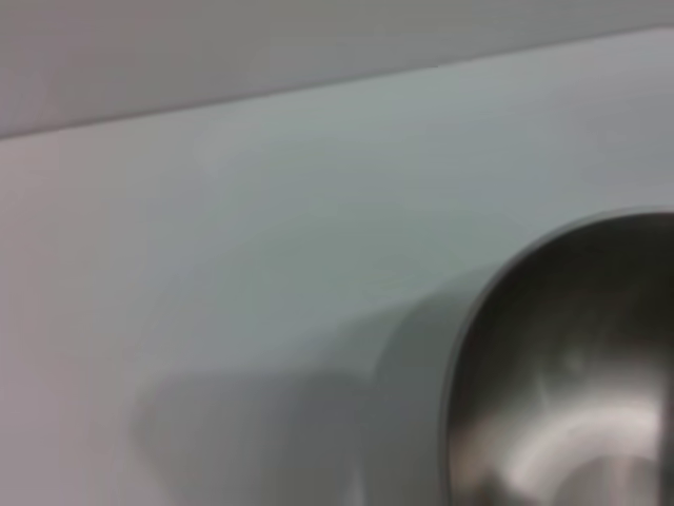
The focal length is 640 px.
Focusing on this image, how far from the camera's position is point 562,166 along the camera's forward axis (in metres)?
0.43

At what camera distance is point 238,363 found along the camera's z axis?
0.33 meters

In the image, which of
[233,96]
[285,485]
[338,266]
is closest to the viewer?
[285,485]

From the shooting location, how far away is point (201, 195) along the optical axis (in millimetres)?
401

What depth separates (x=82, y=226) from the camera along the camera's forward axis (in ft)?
1.25

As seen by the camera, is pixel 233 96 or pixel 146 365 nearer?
pixel 146 365

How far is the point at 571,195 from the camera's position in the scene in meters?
0.42

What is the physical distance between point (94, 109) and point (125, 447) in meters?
0.23

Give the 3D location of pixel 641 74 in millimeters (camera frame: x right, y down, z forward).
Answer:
(239, -139, 497)

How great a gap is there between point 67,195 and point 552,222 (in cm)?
30.0

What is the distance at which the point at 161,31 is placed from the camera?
1.303 feet

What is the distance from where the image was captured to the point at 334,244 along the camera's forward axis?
1.260ft

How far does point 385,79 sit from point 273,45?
0.302 ft

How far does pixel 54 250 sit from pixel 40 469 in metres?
0.13

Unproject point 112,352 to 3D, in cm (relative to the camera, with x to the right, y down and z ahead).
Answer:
(-11.3, 5.0, 33.4)

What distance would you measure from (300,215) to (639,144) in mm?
245

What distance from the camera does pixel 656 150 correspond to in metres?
0.45

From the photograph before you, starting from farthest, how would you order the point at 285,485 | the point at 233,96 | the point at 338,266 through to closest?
the point at 233,96
the point at 338,266
the point at 285,485

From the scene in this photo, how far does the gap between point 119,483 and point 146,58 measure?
0.26 m

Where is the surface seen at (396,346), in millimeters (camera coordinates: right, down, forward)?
(36, 49, 349)

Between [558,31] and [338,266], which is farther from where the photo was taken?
[558,31]

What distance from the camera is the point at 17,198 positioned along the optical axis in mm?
394

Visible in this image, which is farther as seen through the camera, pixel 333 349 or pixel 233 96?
pixel 233 96
